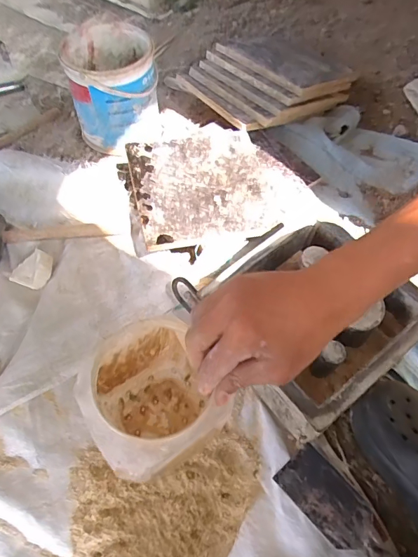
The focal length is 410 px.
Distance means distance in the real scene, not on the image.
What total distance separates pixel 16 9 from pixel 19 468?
124.7 centimetres

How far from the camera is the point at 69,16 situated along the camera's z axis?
1168 millimetres

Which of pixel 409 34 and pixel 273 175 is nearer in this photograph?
pixel 273 175

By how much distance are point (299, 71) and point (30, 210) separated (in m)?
0.640

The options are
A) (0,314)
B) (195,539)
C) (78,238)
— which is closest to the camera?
(195,539)

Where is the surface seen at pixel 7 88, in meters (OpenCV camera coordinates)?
(-0.418, -0.395, 0.855)

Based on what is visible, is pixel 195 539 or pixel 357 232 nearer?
pixel 195 539

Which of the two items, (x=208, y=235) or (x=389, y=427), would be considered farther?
(x=208, y=235)

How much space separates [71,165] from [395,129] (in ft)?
2.317

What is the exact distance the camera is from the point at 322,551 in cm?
50.4

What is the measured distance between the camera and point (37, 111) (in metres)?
0.932

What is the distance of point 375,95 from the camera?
98.9cm

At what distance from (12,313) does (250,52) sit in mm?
720

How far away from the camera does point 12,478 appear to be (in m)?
0.547

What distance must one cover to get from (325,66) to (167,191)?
51.7cm

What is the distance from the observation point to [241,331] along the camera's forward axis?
0.919 ft

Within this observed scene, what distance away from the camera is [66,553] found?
0.504 metres

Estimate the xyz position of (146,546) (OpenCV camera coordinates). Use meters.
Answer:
(-0.077, 0.328, 0.506)

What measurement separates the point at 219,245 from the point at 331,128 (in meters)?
0.421

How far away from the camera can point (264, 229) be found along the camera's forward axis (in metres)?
0.717

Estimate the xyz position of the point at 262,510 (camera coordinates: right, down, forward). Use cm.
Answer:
(7.1, 30.5, 54.2)

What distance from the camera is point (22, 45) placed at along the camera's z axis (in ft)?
3.622

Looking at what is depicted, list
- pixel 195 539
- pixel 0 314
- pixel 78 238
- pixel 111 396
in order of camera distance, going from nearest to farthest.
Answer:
pixel 111 396 < pixel 195 539 < pixel 0 314 < pixel 78 238
